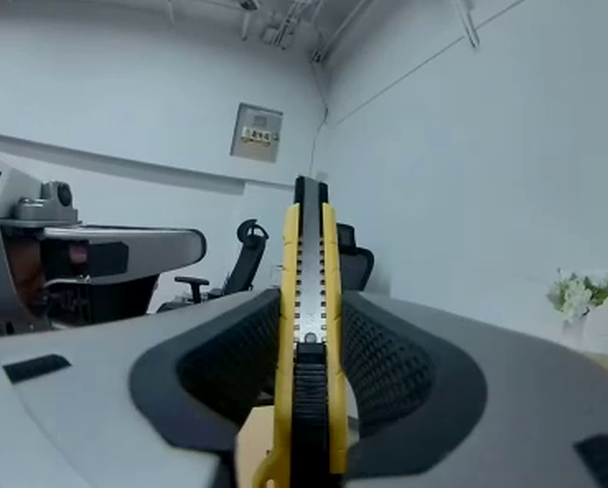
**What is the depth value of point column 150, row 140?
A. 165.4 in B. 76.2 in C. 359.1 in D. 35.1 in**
B

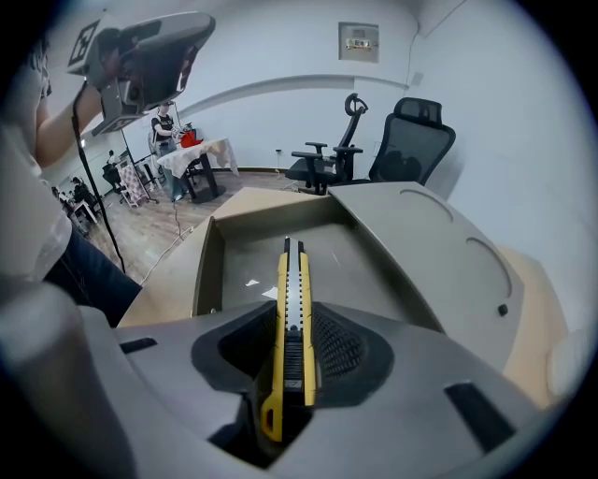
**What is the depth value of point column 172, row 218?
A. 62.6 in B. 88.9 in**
A

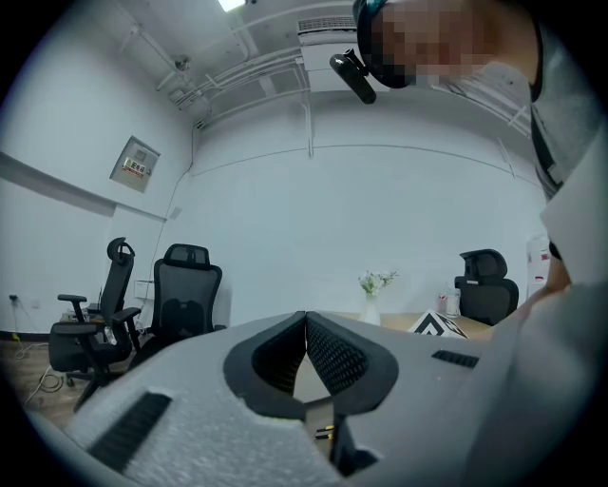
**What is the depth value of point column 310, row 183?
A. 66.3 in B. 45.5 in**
B

